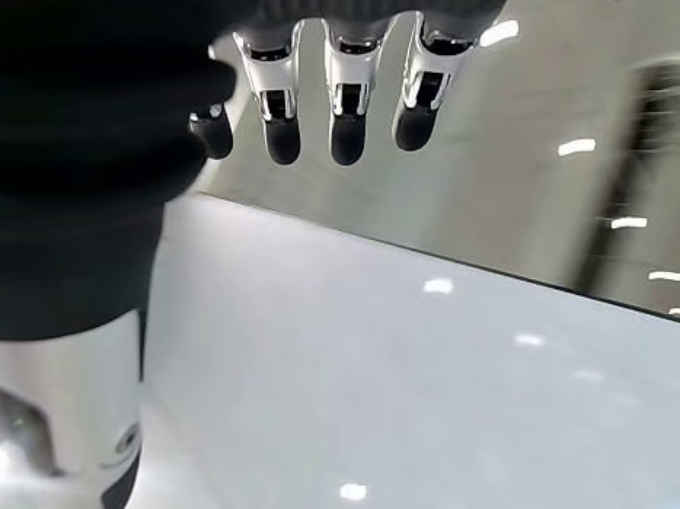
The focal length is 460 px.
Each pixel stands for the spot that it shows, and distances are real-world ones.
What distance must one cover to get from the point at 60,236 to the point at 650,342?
0.704 m

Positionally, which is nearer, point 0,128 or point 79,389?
point 0,128

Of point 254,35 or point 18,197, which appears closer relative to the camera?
point 18,197

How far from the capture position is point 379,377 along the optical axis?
87.2 centimetres

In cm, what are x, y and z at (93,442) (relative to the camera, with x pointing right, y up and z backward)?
(-4.8, -3.7, -8.6)

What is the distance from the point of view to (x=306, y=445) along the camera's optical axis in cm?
91.6

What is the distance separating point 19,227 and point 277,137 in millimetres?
129

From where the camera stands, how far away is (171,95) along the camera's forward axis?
0.064 m

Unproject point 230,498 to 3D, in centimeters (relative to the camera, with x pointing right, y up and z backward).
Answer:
(-24.5, -54.8, -99.8)

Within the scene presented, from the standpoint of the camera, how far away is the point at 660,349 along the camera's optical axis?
600mm

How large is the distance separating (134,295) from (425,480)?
756mm

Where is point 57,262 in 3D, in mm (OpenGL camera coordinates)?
(-41, -1, -64)

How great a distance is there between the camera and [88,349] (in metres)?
0.075

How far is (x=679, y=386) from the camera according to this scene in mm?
569

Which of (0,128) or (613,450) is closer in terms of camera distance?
(0,128)

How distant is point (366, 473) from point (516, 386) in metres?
0.306

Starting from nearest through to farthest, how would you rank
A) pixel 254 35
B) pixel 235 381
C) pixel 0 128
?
pixel 0 128 < pixel 254 35 < pixel 235 381

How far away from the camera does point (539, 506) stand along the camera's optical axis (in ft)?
1.995

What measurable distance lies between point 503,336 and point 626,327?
165 mm

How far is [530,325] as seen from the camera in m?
0.726

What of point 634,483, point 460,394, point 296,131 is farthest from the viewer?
point 460,394

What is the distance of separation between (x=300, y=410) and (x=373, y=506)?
10.43 inches

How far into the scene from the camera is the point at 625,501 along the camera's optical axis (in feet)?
1.810
